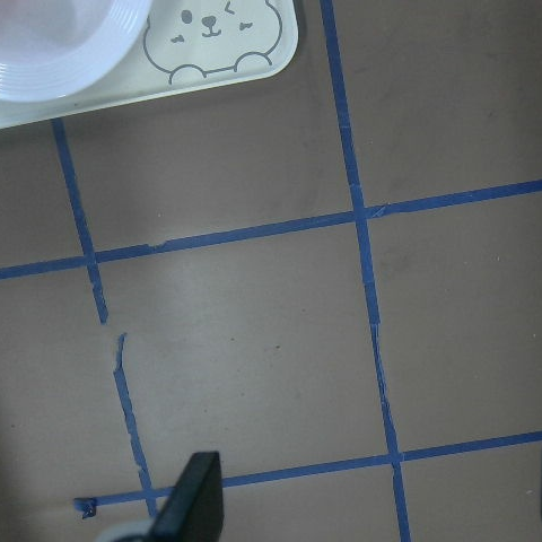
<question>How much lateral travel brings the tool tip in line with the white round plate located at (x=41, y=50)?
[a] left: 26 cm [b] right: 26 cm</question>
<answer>[a]</answer>
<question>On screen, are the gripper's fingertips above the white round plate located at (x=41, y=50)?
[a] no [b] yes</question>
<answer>[a]</answer>
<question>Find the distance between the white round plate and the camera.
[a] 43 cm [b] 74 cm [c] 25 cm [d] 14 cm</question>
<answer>[a]</answer>
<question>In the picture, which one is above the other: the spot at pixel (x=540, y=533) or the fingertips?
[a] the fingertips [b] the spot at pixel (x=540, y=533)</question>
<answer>[a]</answer>
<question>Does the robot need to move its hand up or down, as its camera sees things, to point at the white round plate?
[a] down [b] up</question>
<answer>[b]</answer>
